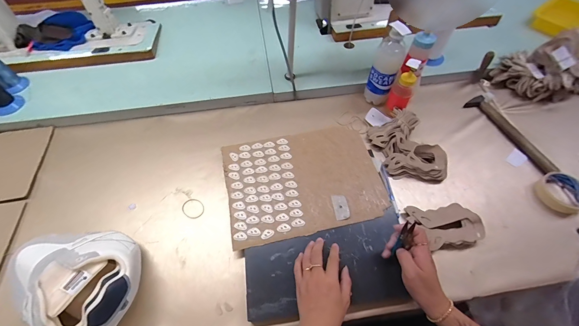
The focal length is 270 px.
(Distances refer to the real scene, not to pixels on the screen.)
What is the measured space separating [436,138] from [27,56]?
1144mm

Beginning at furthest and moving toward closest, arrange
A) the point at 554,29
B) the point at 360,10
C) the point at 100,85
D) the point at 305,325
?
the point at 554,29, the point at 360,10, the point at 100,85, the point at 305,325

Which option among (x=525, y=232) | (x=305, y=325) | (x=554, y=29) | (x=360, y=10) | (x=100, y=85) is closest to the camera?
(x=305, y=325)

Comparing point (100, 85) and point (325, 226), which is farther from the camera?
point (100, 85)

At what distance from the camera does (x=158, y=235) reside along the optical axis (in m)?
0.534

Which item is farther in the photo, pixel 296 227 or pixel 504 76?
pixel 504 76

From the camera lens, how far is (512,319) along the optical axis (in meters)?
0.592

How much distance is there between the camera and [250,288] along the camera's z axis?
0.465m

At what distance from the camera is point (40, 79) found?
2.443ft

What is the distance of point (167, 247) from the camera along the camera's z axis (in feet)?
1.716

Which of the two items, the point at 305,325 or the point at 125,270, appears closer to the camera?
the point at 305,325

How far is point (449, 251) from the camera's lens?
1.678ft

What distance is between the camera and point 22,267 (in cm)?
46.3

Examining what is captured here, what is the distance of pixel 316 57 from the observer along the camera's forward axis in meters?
0.819

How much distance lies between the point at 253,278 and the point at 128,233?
0.276 m

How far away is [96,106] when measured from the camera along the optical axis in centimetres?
69.0

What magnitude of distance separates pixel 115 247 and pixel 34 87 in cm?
58.9

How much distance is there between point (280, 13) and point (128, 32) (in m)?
0.531

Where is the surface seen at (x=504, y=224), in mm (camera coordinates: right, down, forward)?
(439, 125, 547)

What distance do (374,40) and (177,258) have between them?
766mm

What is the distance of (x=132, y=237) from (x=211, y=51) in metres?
0.566

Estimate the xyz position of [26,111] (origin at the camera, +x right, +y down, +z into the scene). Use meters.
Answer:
(-0.672, -0.131, 0.683)

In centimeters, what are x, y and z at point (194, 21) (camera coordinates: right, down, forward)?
(-31.4, -46.9, 88.8)
